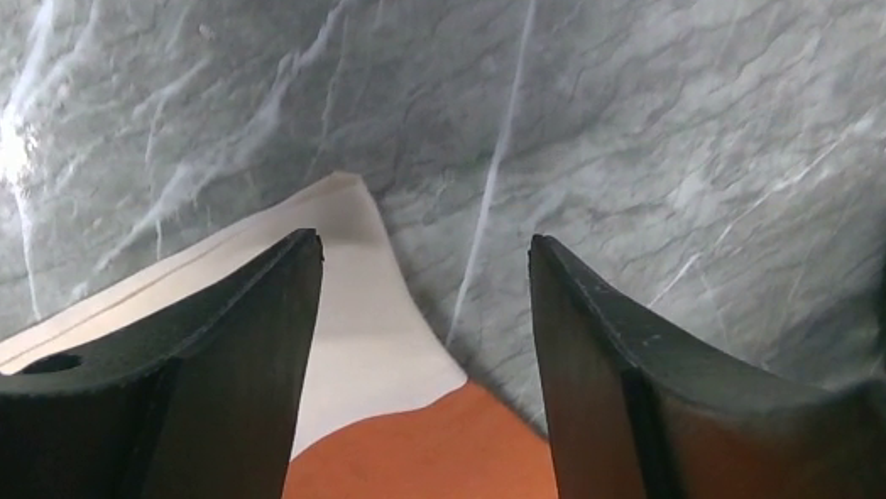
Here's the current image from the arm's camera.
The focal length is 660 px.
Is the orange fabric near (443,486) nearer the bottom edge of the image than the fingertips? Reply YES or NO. YES
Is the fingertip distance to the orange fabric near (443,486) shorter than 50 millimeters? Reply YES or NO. NO
